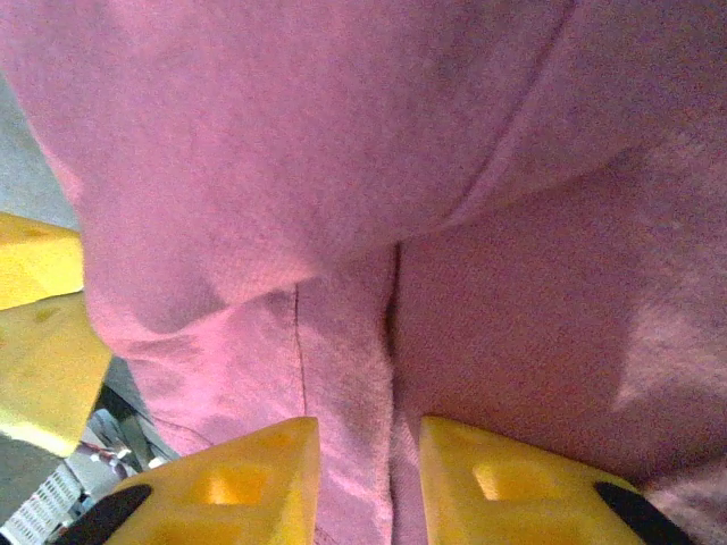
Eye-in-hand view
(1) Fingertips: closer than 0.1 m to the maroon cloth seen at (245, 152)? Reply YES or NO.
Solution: YES
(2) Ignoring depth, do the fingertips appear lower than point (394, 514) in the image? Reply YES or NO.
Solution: NO
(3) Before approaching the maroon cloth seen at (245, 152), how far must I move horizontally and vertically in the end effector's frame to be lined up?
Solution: left: 0.022 m, up: 0.056 m
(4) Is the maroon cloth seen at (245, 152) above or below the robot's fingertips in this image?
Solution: above
